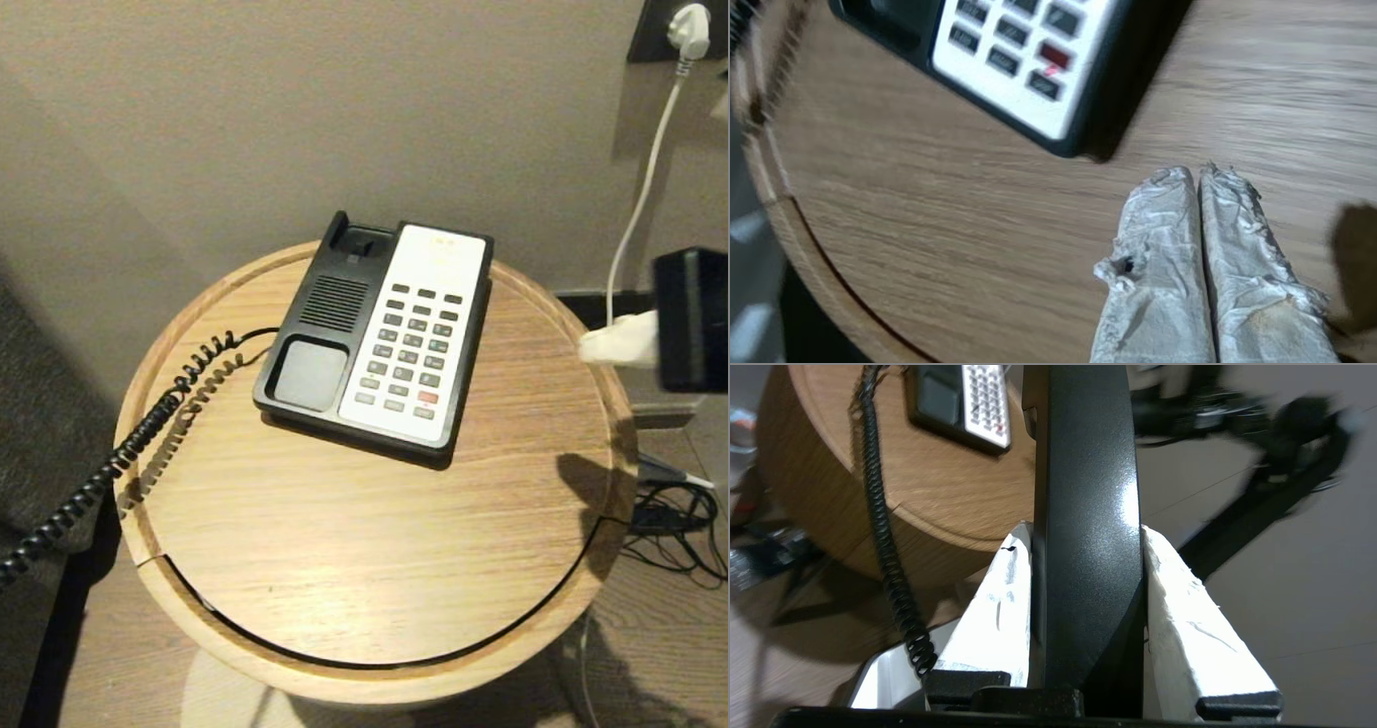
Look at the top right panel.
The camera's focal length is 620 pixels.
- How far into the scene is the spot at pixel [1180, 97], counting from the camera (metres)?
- Looks like 0.24m.
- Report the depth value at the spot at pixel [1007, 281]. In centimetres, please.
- Its depth is about 29cm.
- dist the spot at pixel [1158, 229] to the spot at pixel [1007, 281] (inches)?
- Around 8in, point to point.
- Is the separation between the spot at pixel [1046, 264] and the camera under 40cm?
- yes
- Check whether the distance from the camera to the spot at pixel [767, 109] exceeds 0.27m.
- yes
